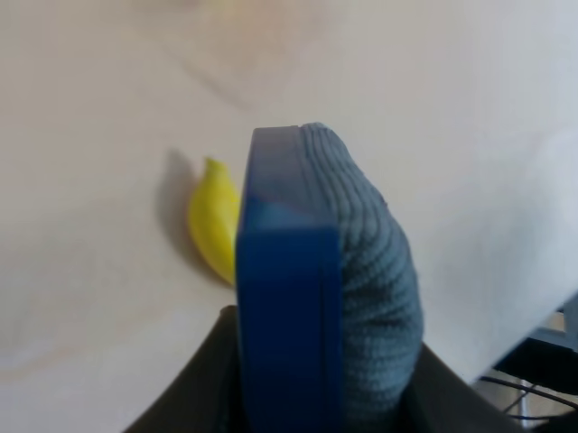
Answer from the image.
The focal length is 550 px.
farther from camera (the banana at [213, 225] vs the point at [211, 340]): The banana at [213, 225].
the point at [157, 17] depth from viewpoint: 11.4 inches.
distance from camera to the point at [127, 242]: 11.3 inches.
the point at [489, 30] z distance from camera: 18.0 inches.
which farther the point at [108, 309] or the point at [552, 77]: The point at [552, 77].
the point at [157, 17] ↔ the point at [127, 242] distance: 4.7 inches.
the point at [238, 144] z distance from camera: 12.7 inches.
